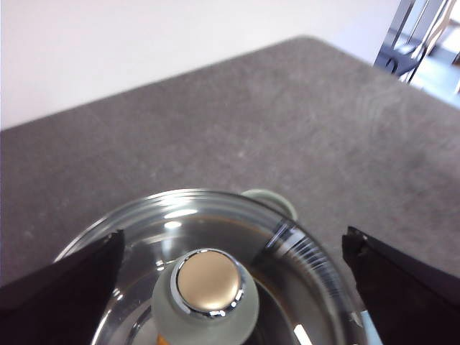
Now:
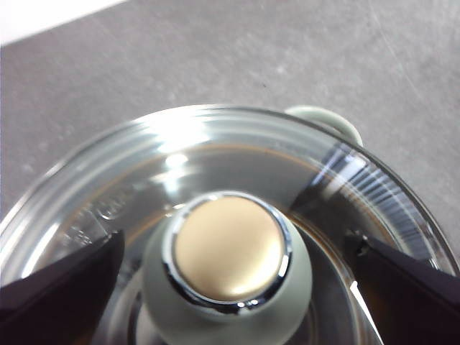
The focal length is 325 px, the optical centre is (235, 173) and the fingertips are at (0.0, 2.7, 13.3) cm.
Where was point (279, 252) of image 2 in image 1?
[238, 285]
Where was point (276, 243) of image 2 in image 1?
[235, 280]
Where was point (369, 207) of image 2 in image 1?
[306, 268]
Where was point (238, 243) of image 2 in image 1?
[214, 279]
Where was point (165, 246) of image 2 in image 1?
[173, 276]
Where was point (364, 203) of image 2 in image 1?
[303, 265]
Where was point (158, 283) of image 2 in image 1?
[161, 305]
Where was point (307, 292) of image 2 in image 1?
[255, 313]
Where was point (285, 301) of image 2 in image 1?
[240, 316]
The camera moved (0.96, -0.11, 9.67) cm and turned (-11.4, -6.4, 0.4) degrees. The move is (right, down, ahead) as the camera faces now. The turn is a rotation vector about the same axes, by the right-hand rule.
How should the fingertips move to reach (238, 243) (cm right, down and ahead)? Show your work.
In image 1: (214, 279)
Lens distortion: small
Without the rotation = (214, 279) rotated by (11.4, 6.4, -0.4) degrees = (251, 211)
Parallax in y = 211 - 243 = -32 px
Pixels from centre = 211 - 173 = 38 px
Depth = (focal length × move down - pixels from centre × move ahead) / parallax = (325 × (-0.11) - 38 × 9.67) / (-32) = (-35.75 - 367.46) / (-32) = -403.21 / (-32) = 12.6 cm
Right of the camera = (x - centre x) × depth / focal length = (238 - 235) × 12.6 / 325 = 0.1 cm
Down from the camera = (y - centre y) × depth / focal length = (243 - 173) × 12.6 / 325 = 2.7 cm
Offset = (right, down, depth) - fingertips = (0.1, 2.7, 12.6) - (0.0, 2.7, 13.3) = (0.1, 0.0, -0.7) cm
Between the fingers? yes
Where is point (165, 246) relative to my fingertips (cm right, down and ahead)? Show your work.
In image 1: (173, 276)
Lens distortion: small
Without the rotation = (173, 276) rotated by (11.4, 6.4, -0.4) degrees = (212, 207)
Parallax in x = 212 - 165 = 47 px
Pixels from centre = 212 - 235 = -23 px
Depth = (focal length × move right - pixels from centre × move ahead) / parallax = (325 × 0.96 - (-23) × 9.67) / 47 = (312 - (-222.41)) / 47 = 534.41 / 47 = 11.4 cm
Right of the camera = (x - centre x) × depth / focal length = (165 - 235) × 11.4 / 325 = -2.5 cm
Down from the camera = (y - centre y) × depth / focal length = (246 - 173) × 11.4 / 325 = 2.6 cm
Offset = (right, down, depth) - fingertips = (-2.5, 2.6, 11.4) - (0.0, 2.7, 13.3) = (-2.5, -0.1, -1.9) cm
Between the fingers? maybe
